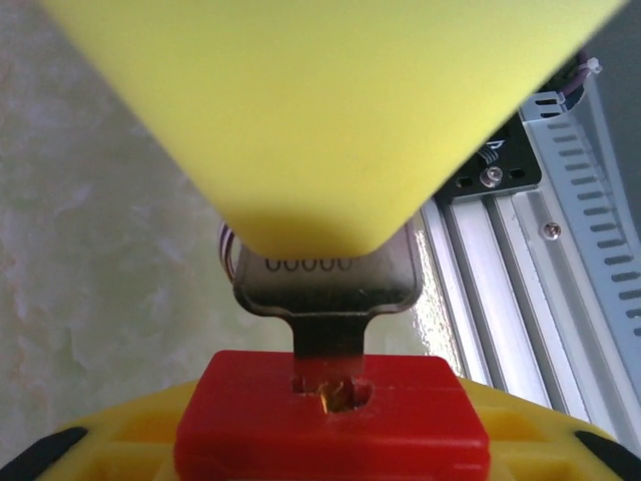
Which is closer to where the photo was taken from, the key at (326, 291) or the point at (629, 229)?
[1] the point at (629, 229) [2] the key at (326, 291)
2
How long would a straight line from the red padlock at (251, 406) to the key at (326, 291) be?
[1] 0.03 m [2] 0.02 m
2
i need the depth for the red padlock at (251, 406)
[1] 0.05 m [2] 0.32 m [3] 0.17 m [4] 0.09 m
1
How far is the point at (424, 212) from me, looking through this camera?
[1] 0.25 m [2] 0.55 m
1
